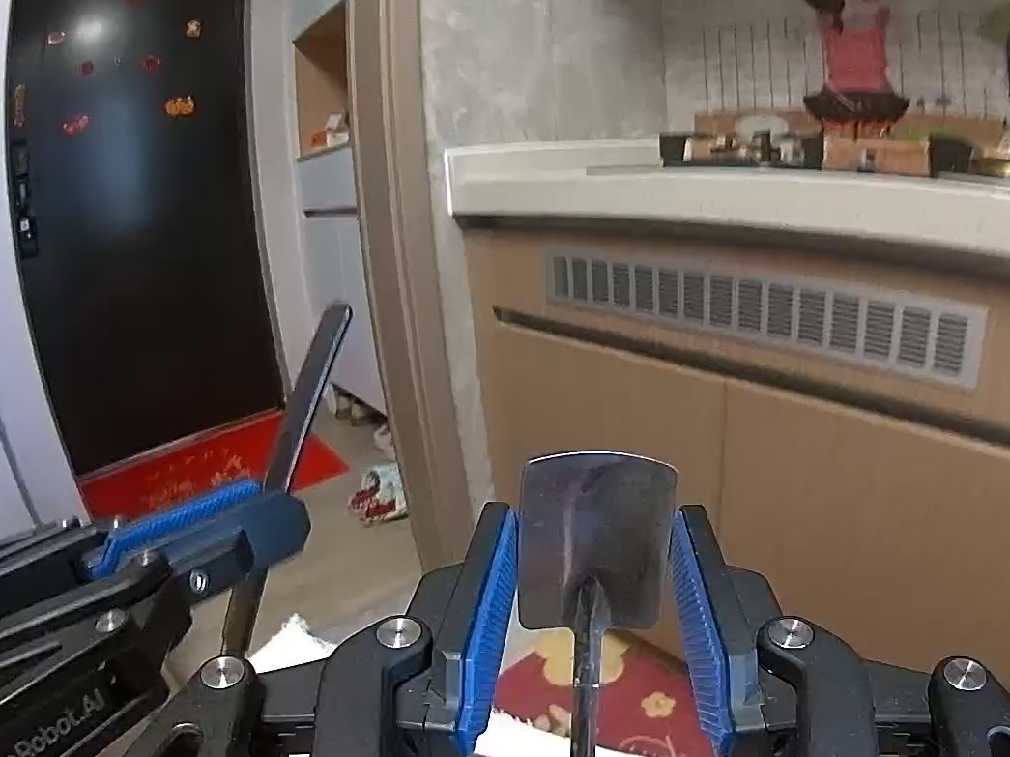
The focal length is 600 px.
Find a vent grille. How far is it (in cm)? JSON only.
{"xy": [924, 337], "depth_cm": 50.3}
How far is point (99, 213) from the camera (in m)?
1.545
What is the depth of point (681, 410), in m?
0.749
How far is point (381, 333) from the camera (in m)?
1.023
